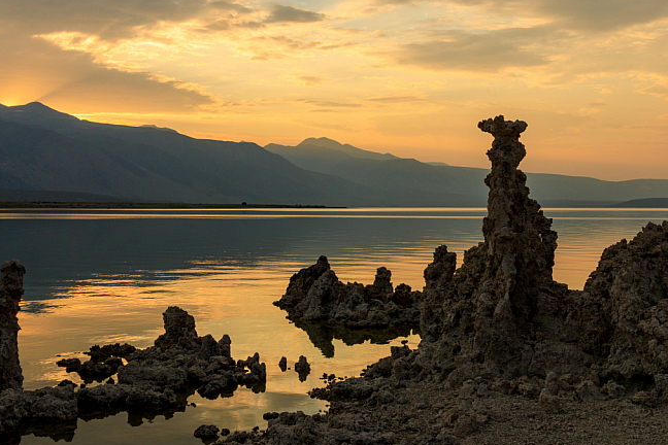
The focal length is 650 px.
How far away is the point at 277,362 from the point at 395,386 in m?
6.54

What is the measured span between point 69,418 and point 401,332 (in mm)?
16498

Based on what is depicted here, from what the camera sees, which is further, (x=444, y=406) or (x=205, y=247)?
(x=205, y=247)

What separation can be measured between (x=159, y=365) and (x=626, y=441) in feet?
47.3

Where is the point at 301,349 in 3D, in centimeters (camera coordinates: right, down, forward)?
(-127, 509, 2667)

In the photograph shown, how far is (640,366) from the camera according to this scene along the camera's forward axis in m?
16.0

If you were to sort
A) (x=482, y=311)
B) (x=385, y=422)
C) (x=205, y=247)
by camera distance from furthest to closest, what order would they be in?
(x=205, y=247), (x=482, y=311), (x=385, y=422)

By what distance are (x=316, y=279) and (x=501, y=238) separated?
1730 centimetres

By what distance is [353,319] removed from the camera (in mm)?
32561

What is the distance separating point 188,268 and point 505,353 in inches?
1476

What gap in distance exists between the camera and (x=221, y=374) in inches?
840

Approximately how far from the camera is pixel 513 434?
14082mm

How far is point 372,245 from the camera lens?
73280 millimetres

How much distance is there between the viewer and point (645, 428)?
13.5 m

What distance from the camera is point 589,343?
1821cm

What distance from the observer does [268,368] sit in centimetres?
2352

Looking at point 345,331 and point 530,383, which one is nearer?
point 530,383

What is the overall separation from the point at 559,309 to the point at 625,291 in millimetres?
2420

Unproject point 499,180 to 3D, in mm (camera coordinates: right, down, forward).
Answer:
(5197, -1300, 20209)

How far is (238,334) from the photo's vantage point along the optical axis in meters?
28.9

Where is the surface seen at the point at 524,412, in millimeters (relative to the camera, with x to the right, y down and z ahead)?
(4400, 4384, 15147)

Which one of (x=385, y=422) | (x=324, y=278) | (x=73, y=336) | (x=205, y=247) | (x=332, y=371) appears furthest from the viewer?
(x=205, y=247)

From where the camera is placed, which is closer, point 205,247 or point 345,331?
point 345,331
